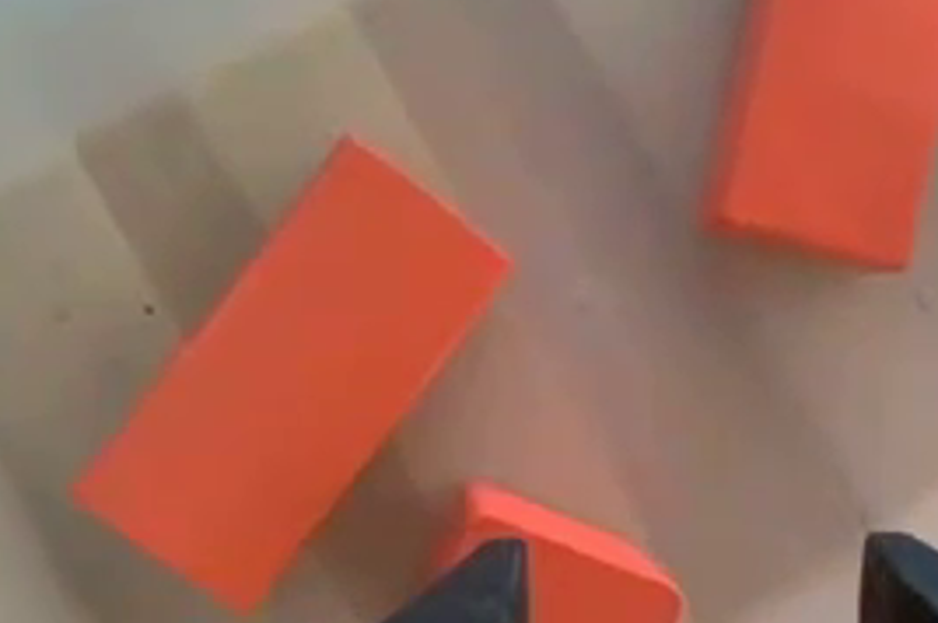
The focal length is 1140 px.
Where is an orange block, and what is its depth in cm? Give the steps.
Pixel: (285, 390)
Endpoints: (159, 554), (435, 197)
Apparent size = √((435 − 159)² + (554 − 197)²) = 451 px
True size ≈ 6.1 cm
Distance = focal length × true size ÷ apparent size = 1140 × 6.1 ÷ 451 = 15.4 cm
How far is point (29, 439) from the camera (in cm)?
16.4
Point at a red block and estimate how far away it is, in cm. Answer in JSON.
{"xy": [603, 596], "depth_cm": 15.6}
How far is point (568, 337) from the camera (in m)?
0.18
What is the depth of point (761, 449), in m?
0.18
